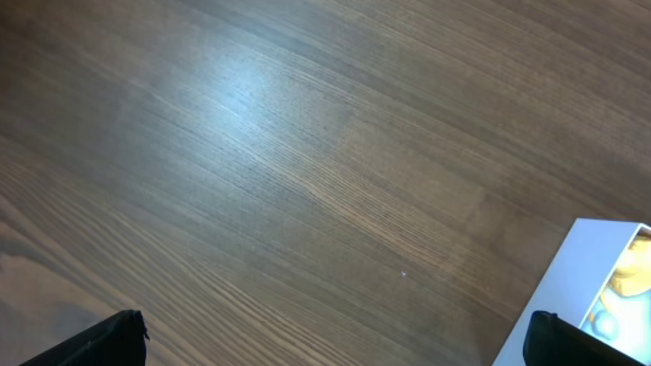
**Range to point column 354, row 276?**
about 41.6 centimeters

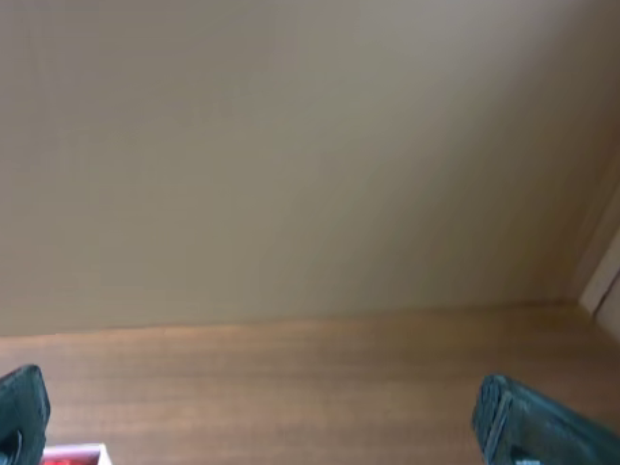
**Range to point column 177, row 240?**
about 59.7 centimeters

